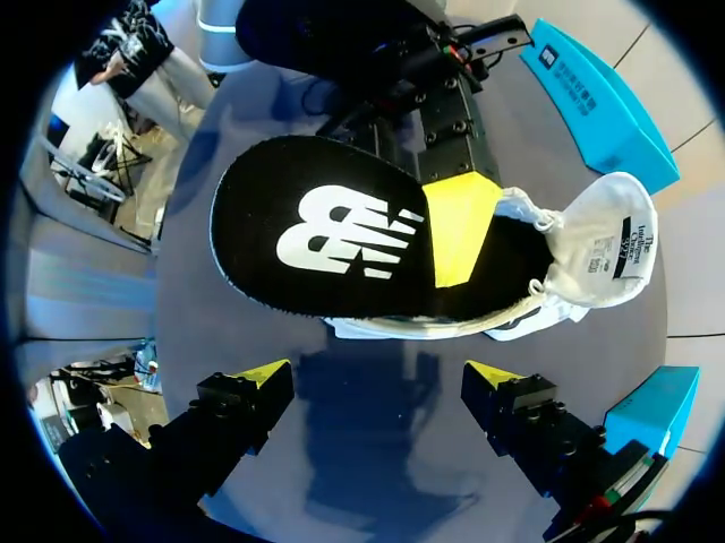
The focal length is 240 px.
I'd like the distance from the camera to the black insole at pixel 341,233. Give it in m.
About 0.067 m
How far does point 281,134 lie from the point of view of this shot (m)?
About 0.239 m
In terms of distance from the camera, by what margin does point 543,171 exceed point 349,429 (m)?
About 0.048 m
Estimate how far from the lens point 454,462 is. Give it in m.
About 0.191 m
What's the 3D distance the black insole at pixel 341,233 to point 349,429 (m)?
About 0.205 m
